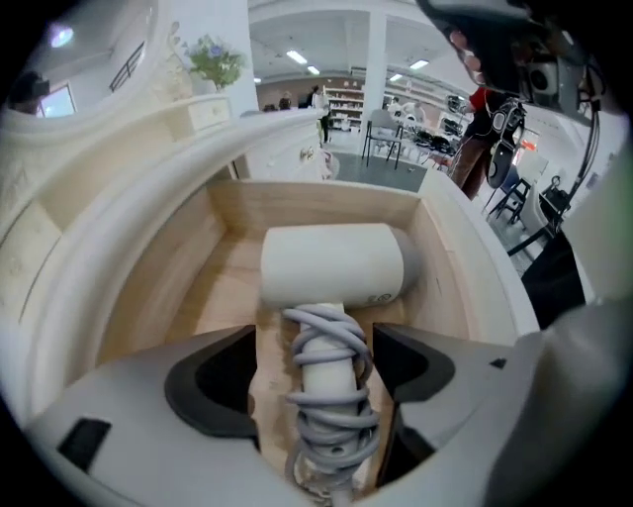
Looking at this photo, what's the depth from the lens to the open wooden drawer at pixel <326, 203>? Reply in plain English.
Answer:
Close to 6.0 inches.
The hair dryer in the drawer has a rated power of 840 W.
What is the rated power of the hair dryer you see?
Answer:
The hair dryer is rated at 840 W.
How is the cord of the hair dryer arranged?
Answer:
Wrapped around the handle
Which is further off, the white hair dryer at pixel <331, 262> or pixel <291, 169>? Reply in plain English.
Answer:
Pixel <291, 169> is further away.
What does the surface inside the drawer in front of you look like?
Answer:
It has a light, natural wood grain look.
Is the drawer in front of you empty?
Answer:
No, it isn't empty.
